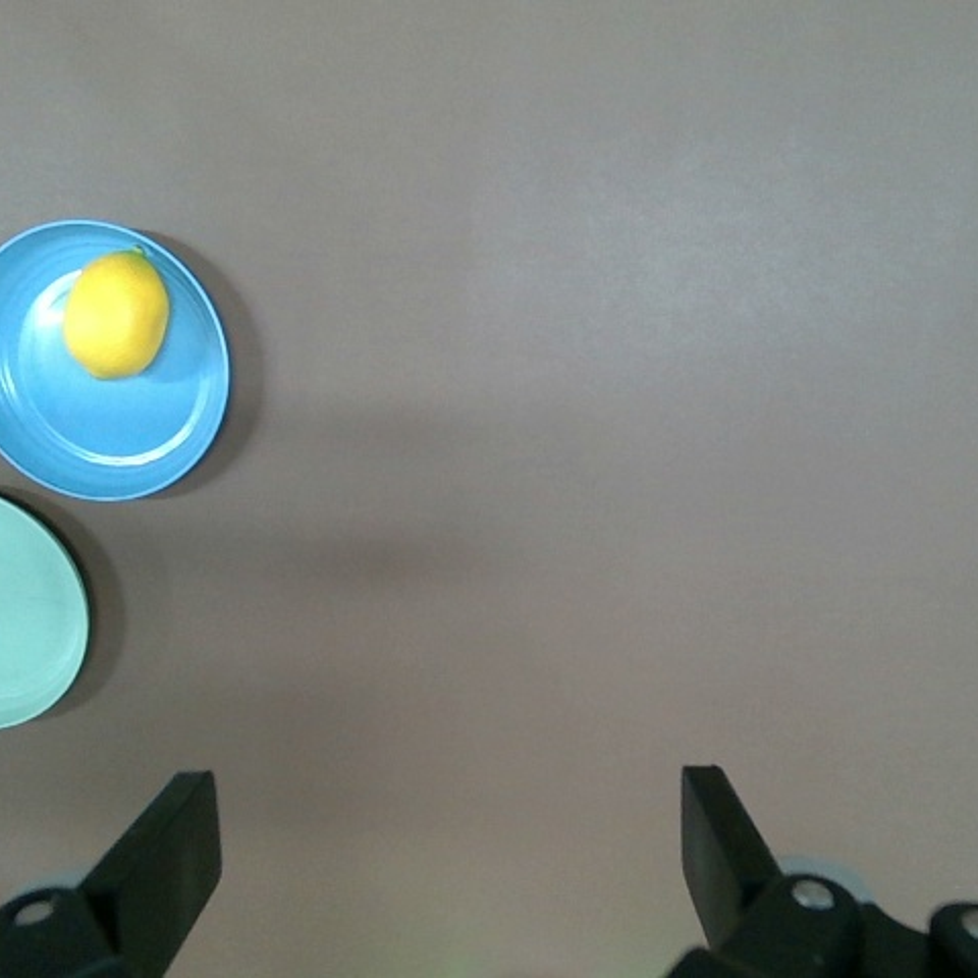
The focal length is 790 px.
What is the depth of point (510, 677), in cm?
61.9
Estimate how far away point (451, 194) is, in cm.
55.1
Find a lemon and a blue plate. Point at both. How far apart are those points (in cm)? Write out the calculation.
Lemon: pixel (117, 306), depth ≈ 50.9 cm
Blue plate: pixel (94, 439), depth ≈ 58.6 cm
Difference in the image plane ≈ 9.8 cm
Depth difference = 58.6 − 50.9 = 7.7 cm
Total distance = √(difference in the image plane² + depth difference²) = √(9.8² + 7.7²) = 12.5 cm
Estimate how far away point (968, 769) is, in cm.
61.4
